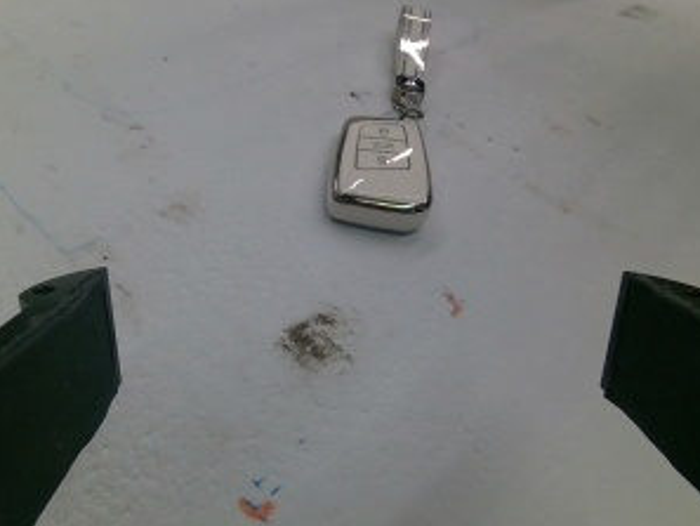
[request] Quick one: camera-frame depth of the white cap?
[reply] I can't see the white cap here.
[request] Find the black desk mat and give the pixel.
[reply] I can't spot any black desk mat.
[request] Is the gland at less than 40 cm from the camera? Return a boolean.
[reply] I don't see any gland in this image.
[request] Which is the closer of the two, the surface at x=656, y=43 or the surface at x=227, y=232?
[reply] The surface at x=227, y=232
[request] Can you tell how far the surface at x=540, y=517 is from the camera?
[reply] 14.4 cm
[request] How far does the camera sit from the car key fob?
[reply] 20.5 cm
